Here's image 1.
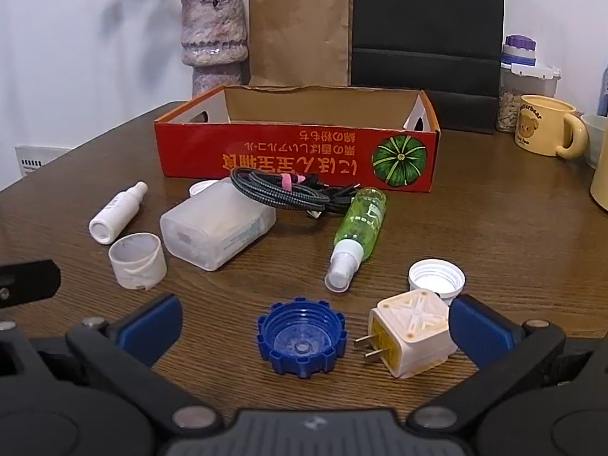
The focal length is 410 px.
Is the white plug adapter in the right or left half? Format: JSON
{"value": "right"}
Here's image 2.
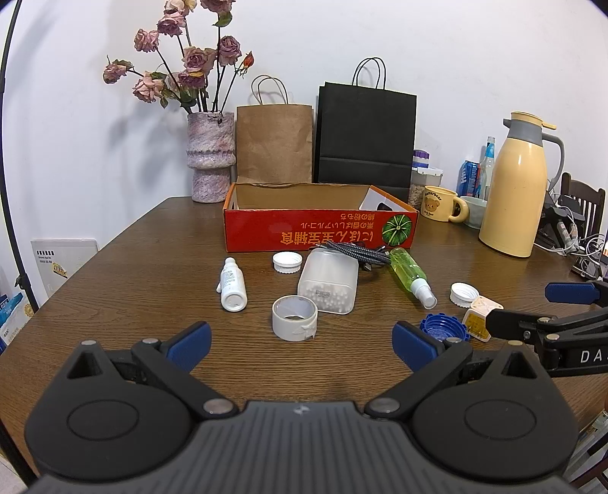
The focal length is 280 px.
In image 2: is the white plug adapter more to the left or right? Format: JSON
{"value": "right"}
